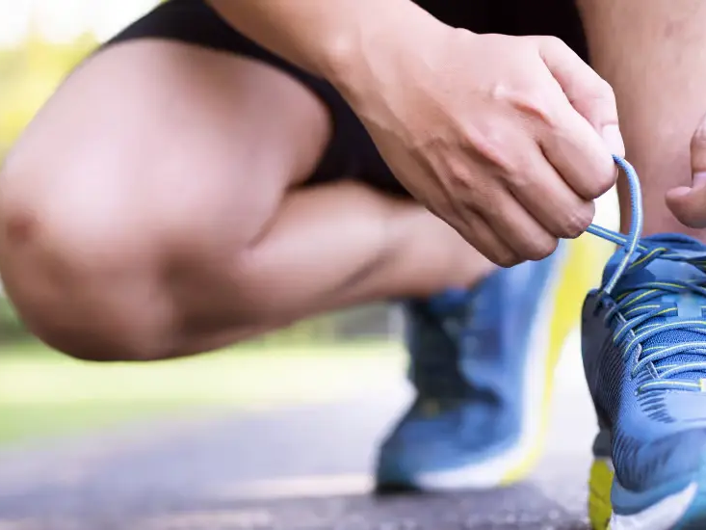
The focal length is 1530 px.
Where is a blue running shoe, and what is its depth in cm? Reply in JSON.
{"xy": [483, 379], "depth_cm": 101.4}
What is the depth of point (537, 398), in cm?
105.3
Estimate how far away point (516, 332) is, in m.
1.034
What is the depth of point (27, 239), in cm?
79.3
